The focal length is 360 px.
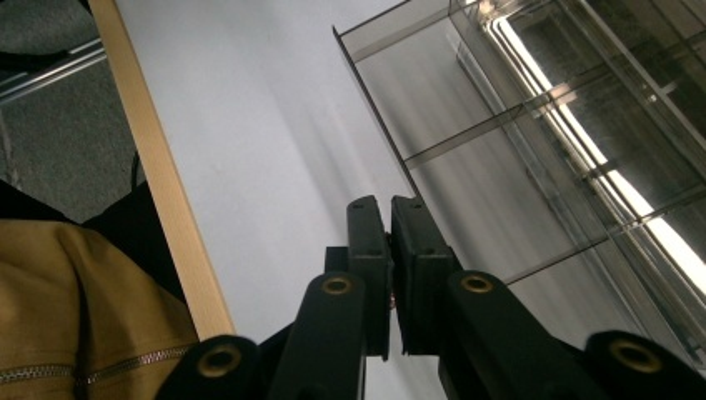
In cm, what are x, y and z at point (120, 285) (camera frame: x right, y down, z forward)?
(-18.8, 6.9, 29.3)

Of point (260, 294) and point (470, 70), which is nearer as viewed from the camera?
point (260, 294)

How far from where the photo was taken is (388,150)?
0.260m

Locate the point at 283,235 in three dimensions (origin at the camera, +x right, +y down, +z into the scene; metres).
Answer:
(-0.047, 0.024, 0.252)

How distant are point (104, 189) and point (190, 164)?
0.956 meters

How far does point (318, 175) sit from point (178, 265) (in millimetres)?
128

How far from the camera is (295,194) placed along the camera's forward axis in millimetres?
258

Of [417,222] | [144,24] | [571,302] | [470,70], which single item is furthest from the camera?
[144,24]

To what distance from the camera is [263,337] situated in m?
0.237

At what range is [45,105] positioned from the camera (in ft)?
3.671

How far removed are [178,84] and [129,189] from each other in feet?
2.894

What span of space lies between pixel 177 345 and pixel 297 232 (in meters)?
0.134

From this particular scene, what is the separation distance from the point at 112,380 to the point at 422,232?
287 mm

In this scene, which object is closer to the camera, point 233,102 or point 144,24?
point 233,102

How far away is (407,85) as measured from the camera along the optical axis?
0.271m

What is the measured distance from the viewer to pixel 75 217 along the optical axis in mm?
1013

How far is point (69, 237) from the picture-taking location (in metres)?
0.306

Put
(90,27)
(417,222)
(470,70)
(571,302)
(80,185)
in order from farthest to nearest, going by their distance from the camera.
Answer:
(90,27)
(80,185)
(470,70)
(571,302)
(417,222)

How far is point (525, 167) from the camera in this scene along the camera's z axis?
24.8 centimetres

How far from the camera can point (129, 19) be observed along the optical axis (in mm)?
309

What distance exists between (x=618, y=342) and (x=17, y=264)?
0.364 metres

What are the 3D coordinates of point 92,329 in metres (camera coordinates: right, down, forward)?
(-0.198, 0.098, 0.274)

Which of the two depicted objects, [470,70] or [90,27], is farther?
[90,27]
